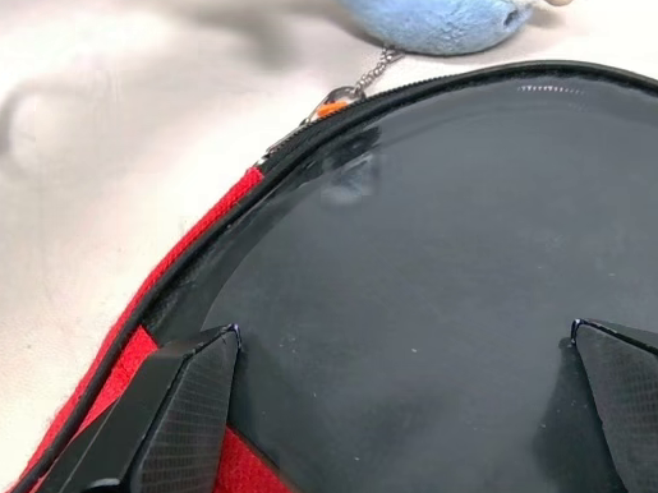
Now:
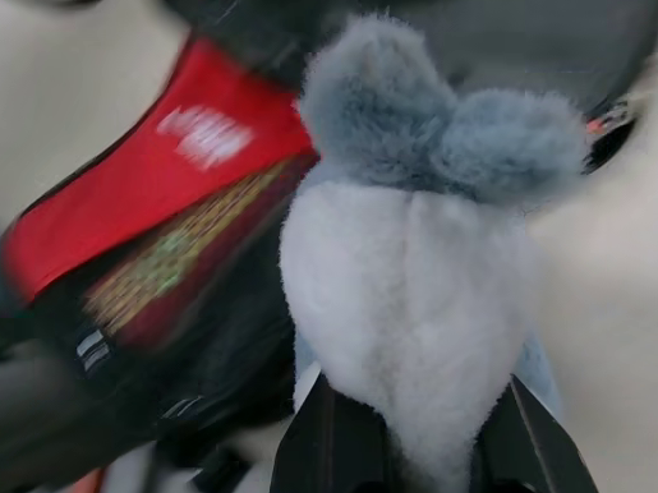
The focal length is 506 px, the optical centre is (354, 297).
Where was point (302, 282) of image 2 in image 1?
moved
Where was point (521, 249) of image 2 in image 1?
moved
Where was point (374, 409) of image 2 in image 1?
moved
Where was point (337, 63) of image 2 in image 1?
out of view
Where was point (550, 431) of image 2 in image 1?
on the gripper
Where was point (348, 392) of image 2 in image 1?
moved
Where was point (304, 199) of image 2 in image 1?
moved
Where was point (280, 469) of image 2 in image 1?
on the gripper
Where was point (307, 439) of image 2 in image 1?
on the gripper
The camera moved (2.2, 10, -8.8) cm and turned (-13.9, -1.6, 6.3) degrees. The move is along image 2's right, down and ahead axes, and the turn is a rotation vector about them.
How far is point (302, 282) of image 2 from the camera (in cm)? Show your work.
In image 1: it moved, so can't triangulate
Estimated depth ≈ 6.5 cm
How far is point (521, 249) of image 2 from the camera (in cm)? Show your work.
In image 1: it moved, so can't triangulate
Estimated depth ≈ 6.5 cm
